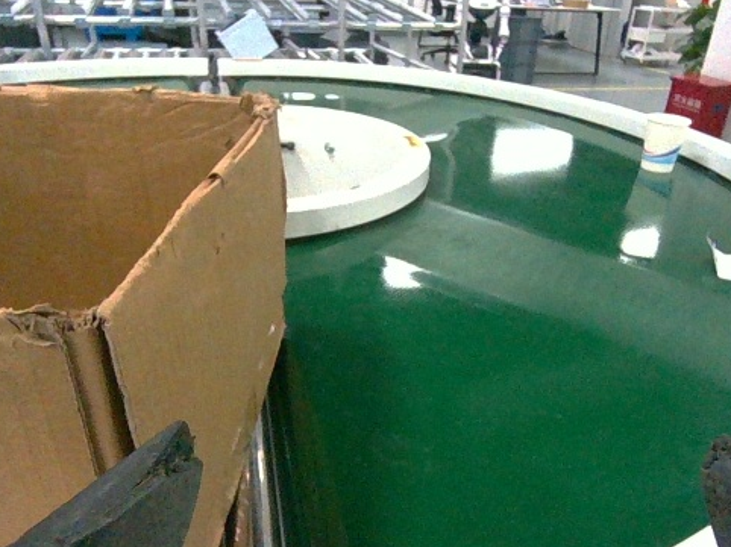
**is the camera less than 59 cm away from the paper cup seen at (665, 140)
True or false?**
False

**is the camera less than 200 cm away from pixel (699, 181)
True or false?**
True

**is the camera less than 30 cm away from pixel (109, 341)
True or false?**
True

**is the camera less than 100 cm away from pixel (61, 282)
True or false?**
True

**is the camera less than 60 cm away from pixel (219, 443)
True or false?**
True

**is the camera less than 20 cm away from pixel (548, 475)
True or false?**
False

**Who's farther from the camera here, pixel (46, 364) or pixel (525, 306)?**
That would be pixel (525, 306).

